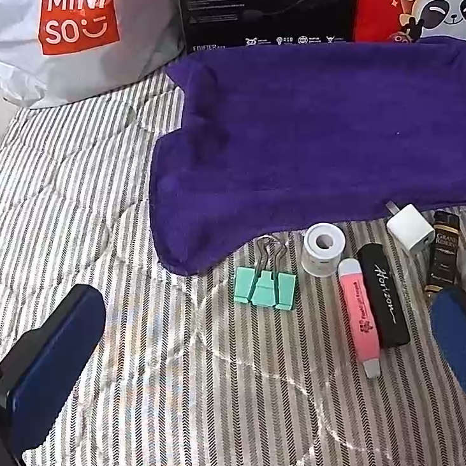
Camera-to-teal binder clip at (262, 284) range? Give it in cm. Somewhere near 26.5cm.
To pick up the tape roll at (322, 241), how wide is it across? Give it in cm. Probably around 2.7cm.
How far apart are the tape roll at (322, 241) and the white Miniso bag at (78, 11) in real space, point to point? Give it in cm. 30.4cm or so.
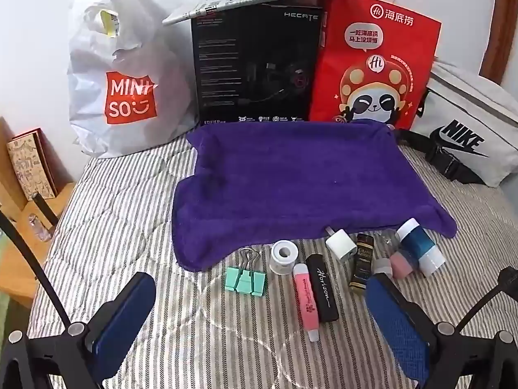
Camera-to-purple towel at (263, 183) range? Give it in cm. Somewhere near 36.2cm.
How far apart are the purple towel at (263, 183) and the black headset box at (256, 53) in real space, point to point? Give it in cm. 21.5cm or so.
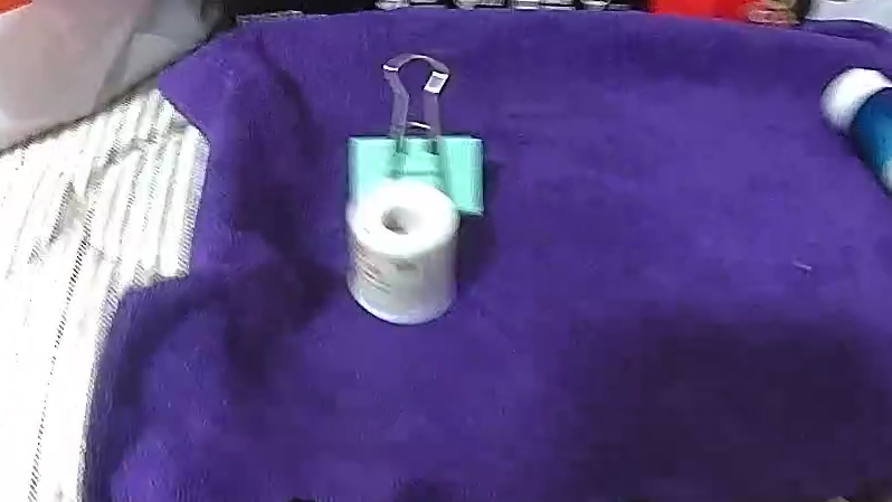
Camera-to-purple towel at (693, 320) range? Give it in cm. Somewhere near 20.8cm.
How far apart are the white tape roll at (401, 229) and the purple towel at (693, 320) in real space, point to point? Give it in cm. 9.5cm or so.
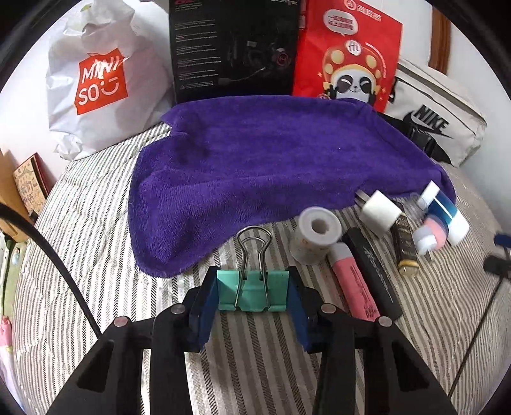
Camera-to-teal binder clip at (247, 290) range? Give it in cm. Somewhere near 10.8cm.
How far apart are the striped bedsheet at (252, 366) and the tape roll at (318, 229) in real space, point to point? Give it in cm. 9.4cm or so.
